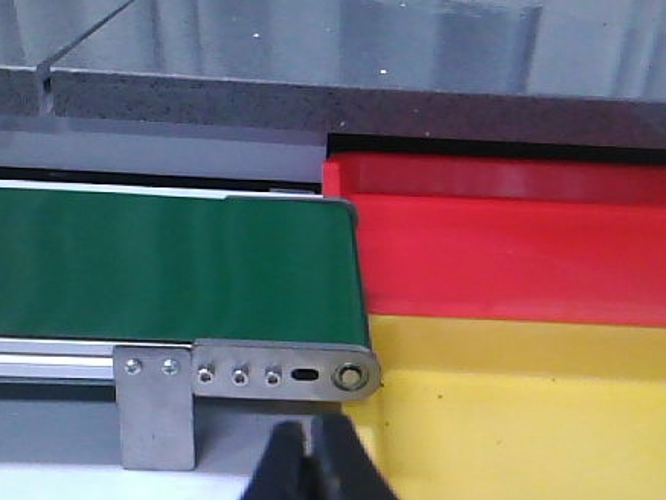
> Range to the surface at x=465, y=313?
41.8 cm
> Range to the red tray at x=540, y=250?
56.2 cm
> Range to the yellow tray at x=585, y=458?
36.7 cm
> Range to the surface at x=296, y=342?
32.0 cm
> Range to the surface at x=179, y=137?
60.8 cm
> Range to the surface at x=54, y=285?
34.9 cm
